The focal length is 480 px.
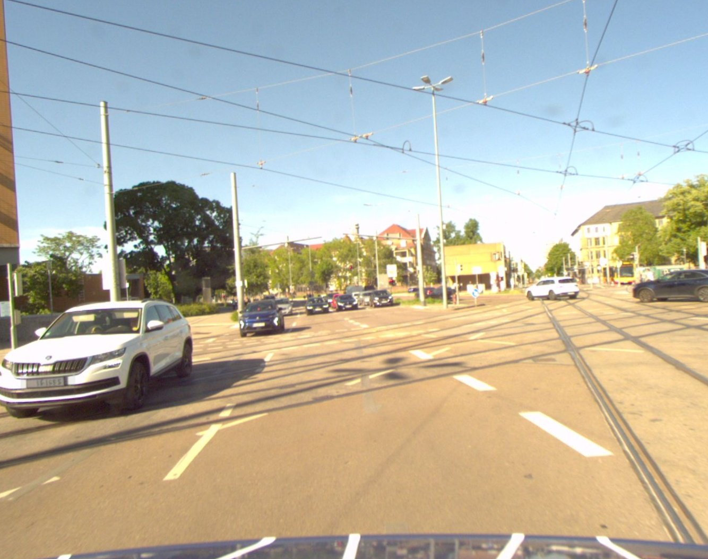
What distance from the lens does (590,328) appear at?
1598 cm

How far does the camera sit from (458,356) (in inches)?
455

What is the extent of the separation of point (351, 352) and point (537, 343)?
5020mm

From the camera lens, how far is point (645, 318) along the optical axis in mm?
18250

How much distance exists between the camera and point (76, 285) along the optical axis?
154 feet

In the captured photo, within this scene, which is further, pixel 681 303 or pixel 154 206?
pixel 154 206

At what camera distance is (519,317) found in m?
21.7

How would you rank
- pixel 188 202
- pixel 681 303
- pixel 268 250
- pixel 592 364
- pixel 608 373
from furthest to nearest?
pixel 188 202 > pixel 268 250 > pixel 681 303 > pixel 592 364 > pixel 608 373

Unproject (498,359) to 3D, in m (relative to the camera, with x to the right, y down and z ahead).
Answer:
(3.21, 1.80, 10.68)

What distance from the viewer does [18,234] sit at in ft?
146

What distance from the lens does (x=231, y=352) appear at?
49.3 ft

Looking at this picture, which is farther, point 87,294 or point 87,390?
point 87,294

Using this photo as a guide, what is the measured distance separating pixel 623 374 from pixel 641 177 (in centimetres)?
1336

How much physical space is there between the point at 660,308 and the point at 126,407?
2382 centimetres

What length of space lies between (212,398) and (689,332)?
13046 millimetres

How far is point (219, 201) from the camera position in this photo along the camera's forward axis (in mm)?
72653

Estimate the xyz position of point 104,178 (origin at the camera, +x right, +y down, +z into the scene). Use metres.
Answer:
(-10.45, -4.19, 20.37)

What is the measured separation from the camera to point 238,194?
3499 cm

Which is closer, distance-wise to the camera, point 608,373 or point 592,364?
point 608,373

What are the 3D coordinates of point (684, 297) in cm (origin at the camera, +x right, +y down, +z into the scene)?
(1616, 93, 2351)

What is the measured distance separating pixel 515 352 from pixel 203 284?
64.7m

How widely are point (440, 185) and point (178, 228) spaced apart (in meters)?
50.3

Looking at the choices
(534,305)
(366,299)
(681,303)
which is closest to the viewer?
(681,303)
